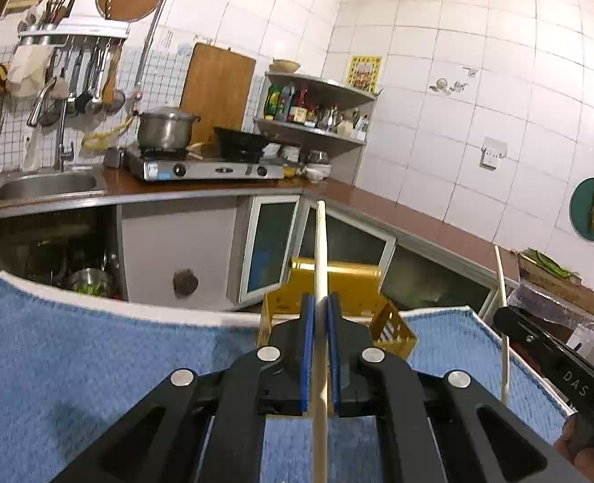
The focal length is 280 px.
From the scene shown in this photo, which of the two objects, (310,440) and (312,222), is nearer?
(310,440)

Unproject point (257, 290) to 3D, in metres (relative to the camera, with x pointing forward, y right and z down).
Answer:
(1.512, -0.219, 0.267)

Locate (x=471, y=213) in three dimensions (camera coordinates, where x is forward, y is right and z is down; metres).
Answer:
(1.364, 0.999, -0.156)

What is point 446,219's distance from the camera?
1.475 meters

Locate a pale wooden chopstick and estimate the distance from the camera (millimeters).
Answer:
(321, 251), 143 millimeters

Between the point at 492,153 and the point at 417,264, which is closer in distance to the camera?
the point at 417,264

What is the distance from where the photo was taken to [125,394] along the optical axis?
0.774 feet

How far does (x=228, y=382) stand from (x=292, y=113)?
5.777 ft

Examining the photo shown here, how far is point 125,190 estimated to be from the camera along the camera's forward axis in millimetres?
823

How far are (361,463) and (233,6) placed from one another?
1.929 m

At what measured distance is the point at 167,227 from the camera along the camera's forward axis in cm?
101.7

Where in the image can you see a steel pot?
(167,128)

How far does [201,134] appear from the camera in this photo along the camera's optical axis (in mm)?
1436

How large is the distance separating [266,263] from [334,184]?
0.683m

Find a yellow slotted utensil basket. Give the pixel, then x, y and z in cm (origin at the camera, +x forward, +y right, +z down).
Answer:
(351, 276), at (29.7, 5.9, 3.8)

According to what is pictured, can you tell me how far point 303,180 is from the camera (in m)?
1.635

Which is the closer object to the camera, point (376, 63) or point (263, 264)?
point (263, 264)

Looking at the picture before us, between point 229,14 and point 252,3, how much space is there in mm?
184

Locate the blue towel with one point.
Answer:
(72, 360)

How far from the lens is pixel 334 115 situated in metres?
1.599

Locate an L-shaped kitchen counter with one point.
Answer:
(409,215)

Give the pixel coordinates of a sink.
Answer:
(45, 187)

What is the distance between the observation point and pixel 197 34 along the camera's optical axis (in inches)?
44.83
